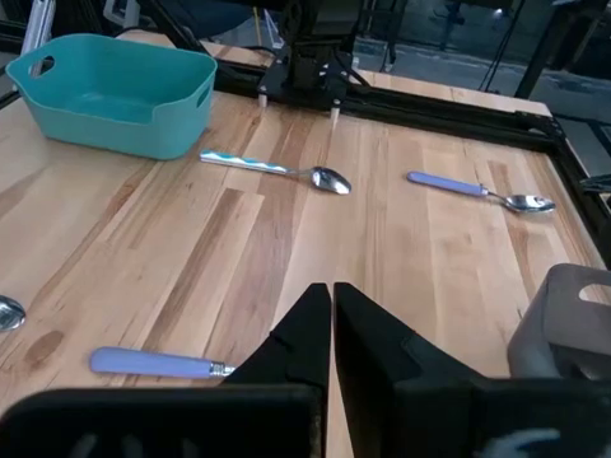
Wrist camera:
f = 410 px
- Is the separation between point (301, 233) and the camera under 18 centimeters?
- No.
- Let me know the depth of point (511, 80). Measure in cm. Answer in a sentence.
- It's about 300.7 centimeters away.
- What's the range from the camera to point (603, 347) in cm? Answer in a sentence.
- It's roughly 34.1 centimeters from the lens.
